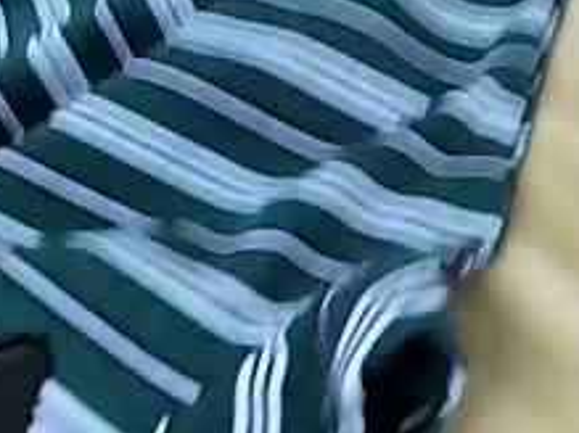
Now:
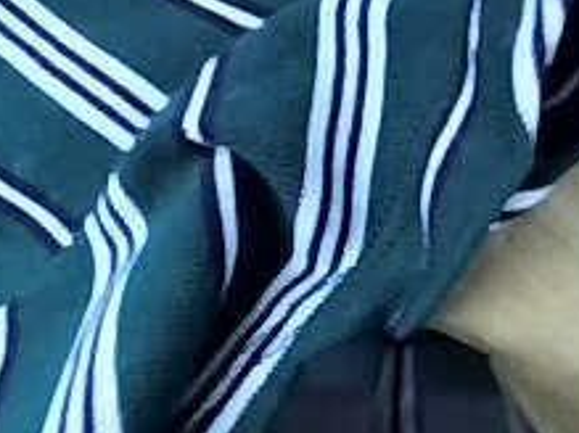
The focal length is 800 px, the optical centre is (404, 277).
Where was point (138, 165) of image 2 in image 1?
out of view
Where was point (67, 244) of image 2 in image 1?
out of view
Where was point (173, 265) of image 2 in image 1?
out of view
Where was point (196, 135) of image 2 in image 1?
out of view
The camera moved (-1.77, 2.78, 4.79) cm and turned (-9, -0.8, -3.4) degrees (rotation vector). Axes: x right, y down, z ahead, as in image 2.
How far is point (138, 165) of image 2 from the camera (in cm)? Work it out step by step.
In image 1: out of view, so can't triangulate
Depth by eye ≈ 10.0 cm
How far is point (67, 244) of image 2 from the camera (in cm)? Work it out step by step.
In image 1: out of view, so can't triangulate
Depth by eye ≈ 10.3 cm
